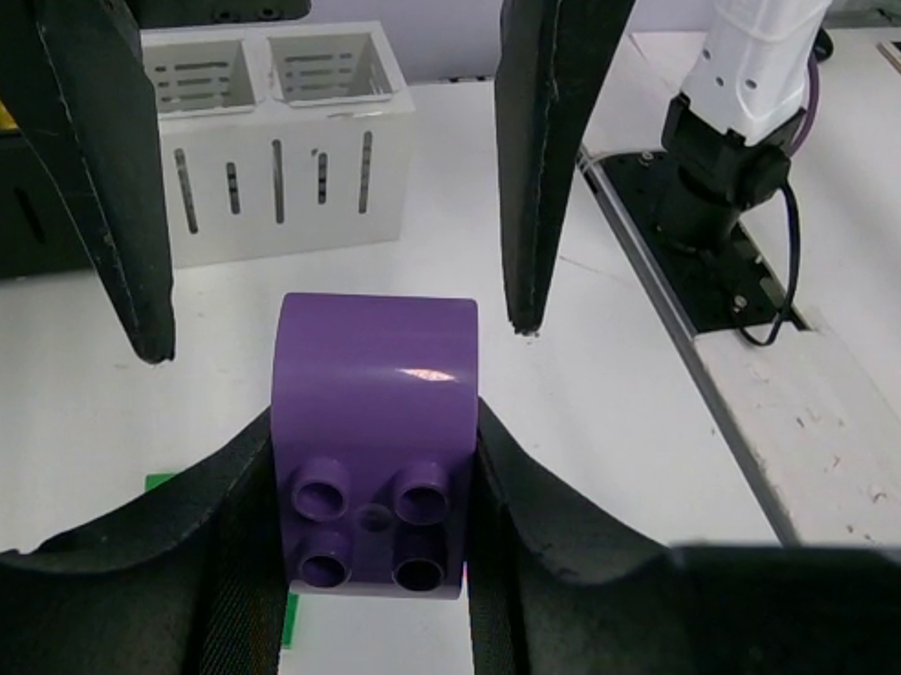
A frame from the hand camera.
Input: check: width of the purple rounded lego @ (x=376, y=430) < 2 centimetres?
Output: no
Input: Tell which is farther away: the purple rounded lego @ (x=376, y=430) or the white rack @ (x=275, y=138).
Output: the white rack
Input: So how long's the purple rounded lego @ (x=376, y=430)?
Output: 5.3 centimetres
